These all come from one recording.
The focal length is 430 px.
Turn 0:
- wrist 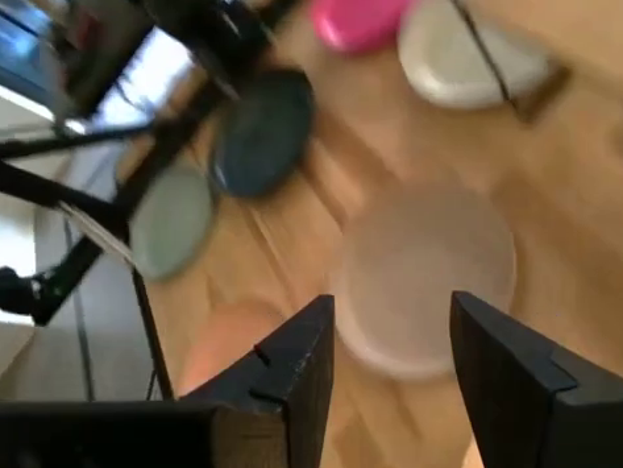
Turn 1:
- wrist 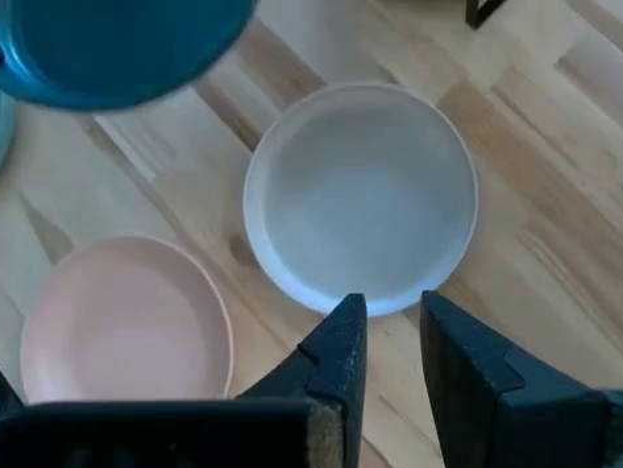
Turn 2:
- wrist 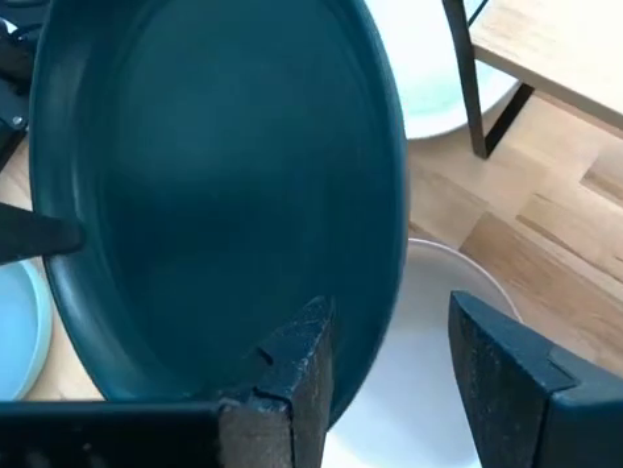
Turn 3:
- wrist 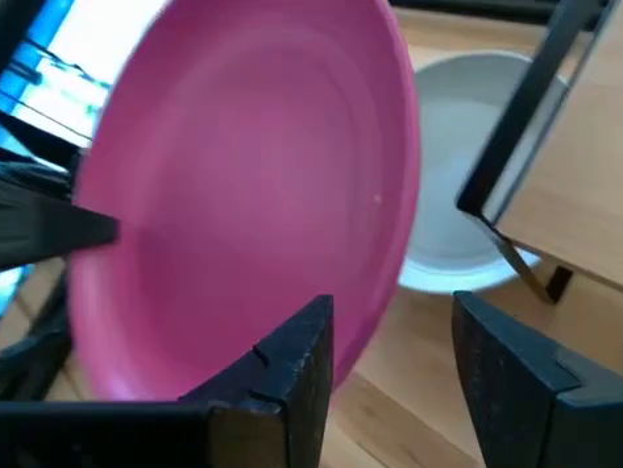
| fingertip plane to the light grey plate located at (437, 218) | 0.23 metres |
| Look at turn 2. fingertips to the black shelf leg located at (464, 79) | 0.17 metres |
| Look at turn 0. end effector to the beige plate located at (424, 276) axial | 0.27 metres |
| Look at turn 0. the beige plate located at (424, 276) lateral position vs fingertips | Right by 0.06 metres |
